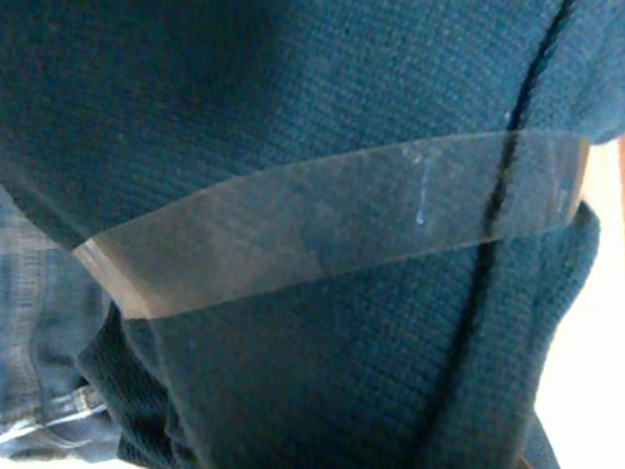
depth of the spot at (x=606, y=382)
around 0.278 m
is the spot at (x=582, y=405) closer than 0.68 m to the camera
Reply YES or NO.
YES
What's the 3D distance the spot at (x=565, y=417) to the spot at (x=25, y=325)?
around 0.338 m
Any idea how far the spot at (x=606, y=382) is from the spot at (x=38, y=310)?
around 0.352 m
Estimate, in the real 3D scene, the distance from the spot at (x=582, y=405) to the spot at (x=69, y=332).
around 0.324 m
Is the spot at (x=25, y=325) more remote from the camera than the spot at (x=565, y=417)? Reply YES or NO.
NO
